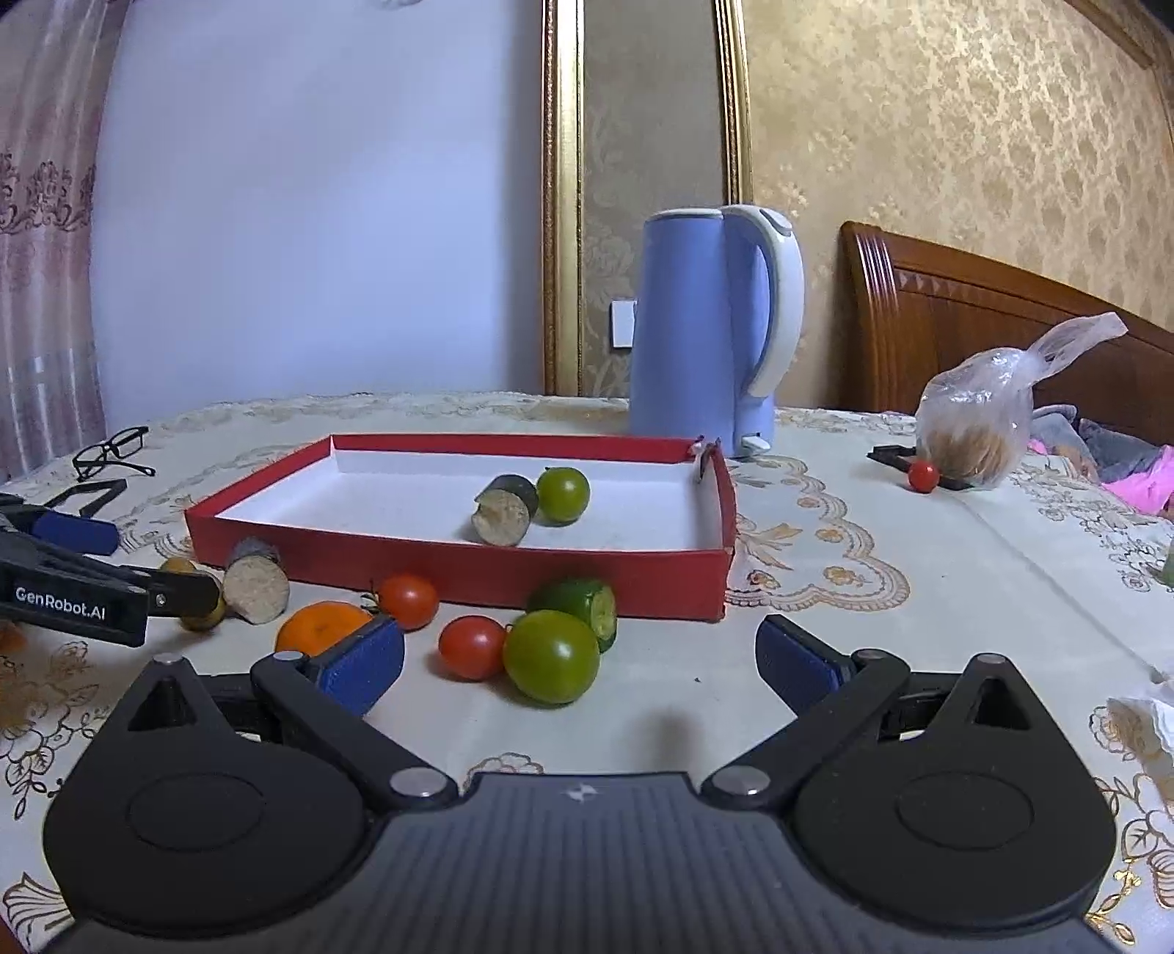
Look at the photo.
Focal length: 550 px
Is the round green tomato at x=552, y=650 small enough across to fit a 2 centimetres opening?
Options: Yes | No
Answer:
No
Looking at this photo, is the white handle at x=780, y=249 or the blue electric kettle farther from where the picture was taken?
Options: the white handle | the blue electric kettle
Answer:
the blue electric kettle
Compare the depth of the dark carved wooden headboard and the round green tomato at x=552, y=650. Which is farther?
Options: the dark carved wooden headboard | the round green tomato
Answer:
the dark carved wooden headboard
